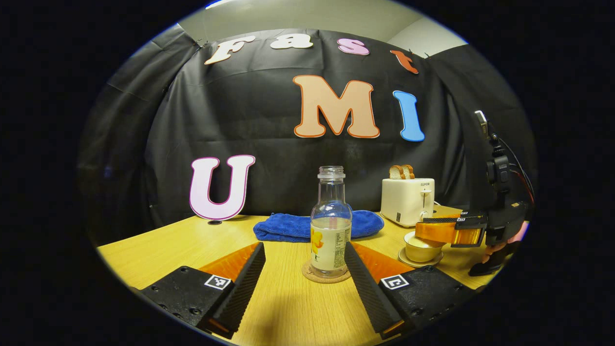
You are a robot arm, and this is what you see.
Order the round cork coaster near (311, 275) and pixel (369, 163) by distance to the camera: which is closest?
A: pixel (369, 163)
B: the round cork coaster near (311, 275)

B: the round cork coaster near (311, 275)

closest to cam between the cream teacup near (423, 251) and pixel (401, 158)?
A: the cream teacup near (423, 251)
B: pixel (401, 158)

A: the cream teacup near (423, 251)

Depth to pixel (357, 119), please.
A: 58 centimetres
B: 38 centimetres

A: 58 centimetres

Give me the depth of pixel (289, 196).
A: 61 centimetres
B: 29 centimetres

A: 61 centimetres

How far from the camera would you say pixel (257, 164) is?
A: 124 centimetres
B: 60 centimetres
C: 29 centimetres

B: 60 centimetres

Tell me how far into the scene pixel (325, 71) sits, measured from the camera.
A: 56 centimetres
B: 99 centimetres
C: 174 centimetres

A: 56 centimetres

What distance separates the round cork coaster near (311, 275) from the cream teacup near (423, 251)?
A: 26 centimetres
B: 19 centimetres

B: 19 centimetres

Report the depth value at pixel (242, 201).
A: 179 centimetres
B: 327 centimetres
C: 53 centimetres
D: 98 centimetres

C: 53 centimetres

